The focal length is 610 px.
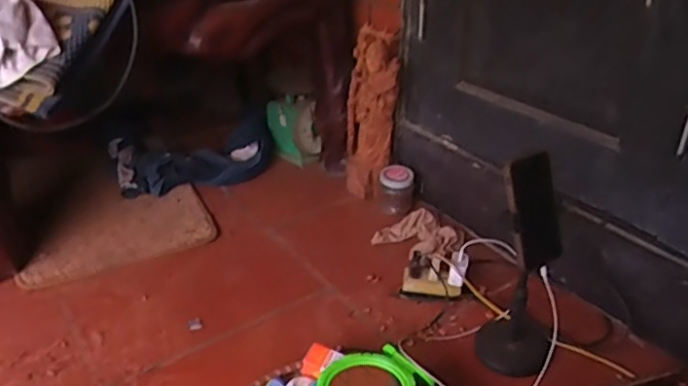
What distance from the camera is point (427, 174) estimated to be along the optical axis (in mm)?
1270

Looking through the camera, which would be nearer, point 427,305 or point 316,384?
point 316,384

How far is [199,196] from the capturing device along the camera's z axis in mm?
1312

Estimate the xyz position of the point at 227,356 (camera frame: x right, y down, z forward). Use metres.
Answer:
(-0.177, 0.248, 0.921)

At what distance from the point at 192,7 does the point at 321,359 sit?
61.1cm

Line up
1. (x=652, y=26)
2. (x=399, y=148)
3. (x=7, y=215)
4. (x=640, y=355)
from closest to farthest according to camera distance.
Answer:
(x=652, y=26), (x=640, y=355), (x=7, y=215), (x=399, y=148)

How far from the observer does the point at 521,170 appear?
2.515ft

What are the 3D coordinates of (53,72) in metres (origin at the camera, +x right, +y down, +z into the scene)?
(-0.384, -0.159, 0.797)

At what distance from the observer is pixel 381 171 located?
127.0 centimetres

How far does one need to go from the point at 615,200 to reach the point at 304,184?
0.651 m

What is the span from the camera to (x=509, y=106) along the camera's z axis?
1063 millimetres

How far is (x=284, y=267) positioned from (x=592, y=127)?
567mm

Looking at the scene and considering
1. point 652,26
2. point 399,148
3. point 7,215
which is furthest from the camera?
point 399,148

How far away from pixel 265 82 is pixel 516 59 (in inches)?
28.89

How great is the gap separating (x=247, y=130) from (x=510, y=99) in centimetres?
79.4

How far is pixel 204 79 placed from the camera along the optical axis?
1.604 meters

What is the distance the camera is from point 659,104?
80.9 centimetres

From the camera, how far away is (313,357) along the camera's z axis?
865mm

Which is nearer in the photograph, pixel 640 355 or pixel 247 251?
pixel 640 355

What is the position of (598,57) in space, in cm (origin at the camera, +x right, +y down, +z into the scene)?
(36.3, -19.3, 86.7)

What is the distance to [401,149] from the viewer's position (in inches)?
50.60

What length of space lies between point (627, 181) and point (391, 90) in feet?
1.508

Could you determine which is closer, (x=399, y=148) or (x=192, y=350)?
(x=192, y=350)
